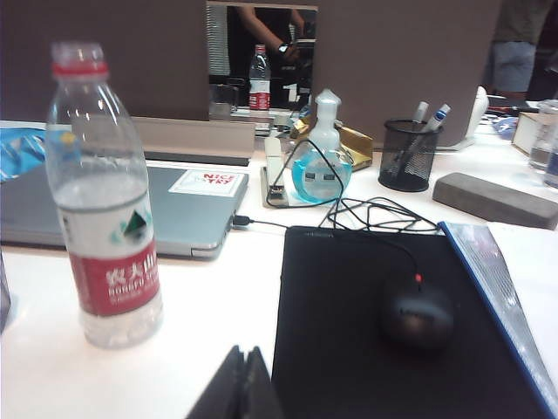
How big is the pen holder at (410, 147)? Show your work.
True span ≈ 11.9 cm
Edge pixels: (401, 191), (414, 122)
Span in the image = √((414 - 401)² + (191 - 122)²) = 70 px
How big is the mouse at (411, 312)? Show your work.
True span ≈ 5.9 cm
Edge pixels: (380, 312), (452, 312)
Span in the image = 452 - 380 = 72 px
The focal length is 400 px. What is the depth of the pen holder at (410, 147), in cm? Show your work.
Distance from the camera = focal length × true span / span in the image = 400 × 11.9 / 70 = 68.0 cm
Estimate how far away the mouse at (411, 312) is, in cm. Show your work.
Distance from the camera = focal length × true span / span in the image = 400 × 5.9 / 72 = 32.8 cm
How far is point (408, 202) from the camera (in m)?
0.613
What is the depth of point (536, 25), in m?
2.364
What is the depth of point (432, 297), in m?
0.347
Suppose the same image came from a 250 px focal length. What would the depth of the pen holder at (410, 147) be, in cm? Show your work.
Distance from the camera = focal length × true span / span in the image = 250 × 11.9 / 70 = 42.5 cm
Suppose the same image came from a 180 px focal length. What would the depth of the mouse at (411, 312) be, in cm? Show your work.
Distance from the camera = focal length × true span / span in the image = 180 × 5.9 / 72 = 14.8 cm
